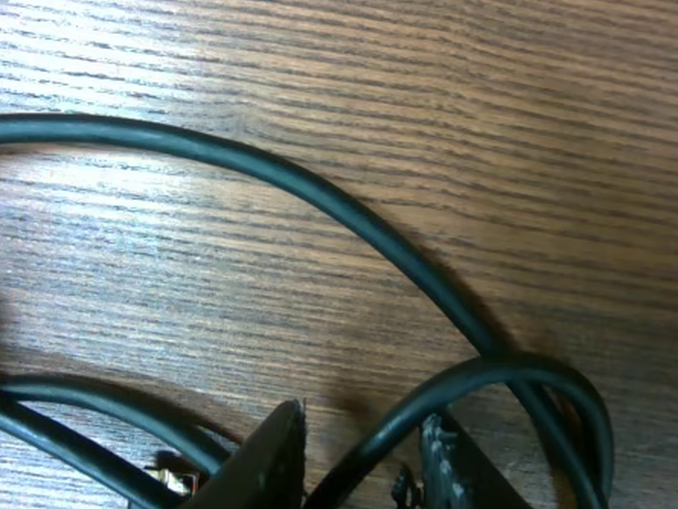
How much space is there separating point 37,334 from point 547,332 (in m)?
0.111

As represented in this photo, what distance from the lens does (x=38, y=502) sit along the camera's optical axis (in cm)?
11.4

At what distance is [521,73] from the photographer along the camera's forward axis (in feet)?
0.326

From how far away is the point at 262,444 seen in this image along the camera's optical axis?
0.076 m

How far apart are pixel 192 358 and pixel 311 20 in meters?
0.075

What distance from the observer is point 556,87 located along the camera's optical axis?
99mm

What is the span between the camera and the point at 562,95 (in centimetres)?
9.9

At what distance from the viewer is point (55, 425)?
0.356 ft

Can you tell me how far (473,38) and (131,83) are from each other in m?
0.070

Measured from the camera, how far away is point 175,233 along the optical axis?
0.349 ft

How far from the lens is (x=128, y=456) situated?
0.112 metres

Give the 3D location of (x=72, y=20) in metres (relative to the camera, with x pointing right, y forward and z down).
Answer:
(-0.054, 0.103, -0.047)

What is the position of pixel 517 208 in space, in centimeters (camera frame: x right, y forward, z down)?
(3.8, 10.2, -1.0)

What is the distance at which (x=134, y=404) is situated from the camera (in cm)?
11.0

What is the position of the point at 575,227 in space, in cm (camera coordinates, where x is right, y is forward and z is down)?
(5.0, 10.2, -0.6)

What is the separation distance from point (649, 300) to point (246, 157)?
91 millimetres

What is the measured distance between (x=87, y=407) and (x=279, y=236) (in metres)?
0.056

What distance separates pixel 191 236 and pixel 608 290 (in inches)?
3.55
